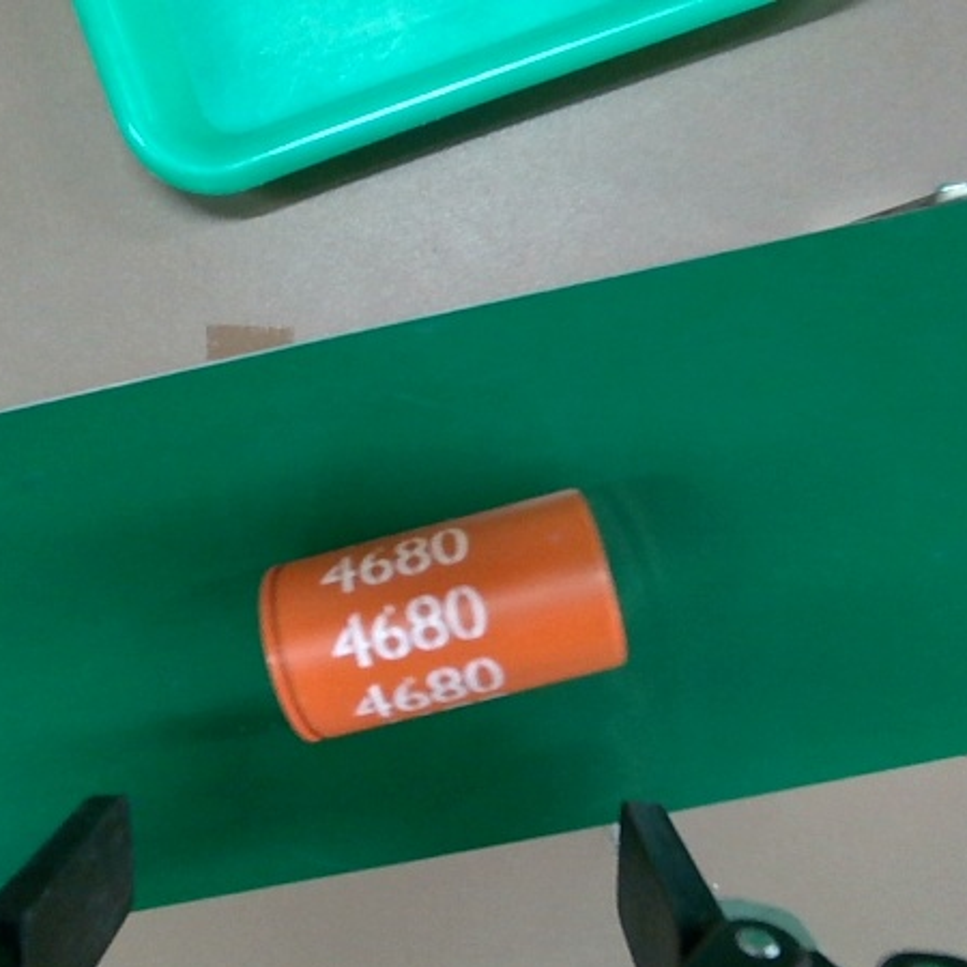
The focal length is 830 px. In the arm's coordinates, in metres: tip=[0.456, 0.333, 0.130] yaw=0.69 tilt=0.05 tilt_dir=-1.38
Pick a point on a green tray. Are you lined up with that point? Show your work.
Green tray: at (228, 95)
Going straight down, the gripper lands at: (401, 699)
Offset right in the image ≈ -0.056 m
Offset up in the image ≈ 0.177 m
Image right, in the arm's axes = (cos(yaw), sin(yaw)) = (cos(0.69), sin(0.69)) = (0.771, 0.637)
Image up, in the arm's axes = (-sin(yaw), cos(yaw)) = (-0.637, 0.771)
Move = offset right × image right + offset up × image up = -0.056 × (0.771, 0.637) + 0.177 × (-0.637, 0.771) = (-0.156, 0.101) m
Target = tip + move = (0.456, 0.333) + (-0.156, 0.101) = (0.300, 0.434) m
Length of the move = √((-0.156)² + 0.101²) = 0.186 m
Lined up (within 0.02 m)? 0.186 ≥ 0.02, so no
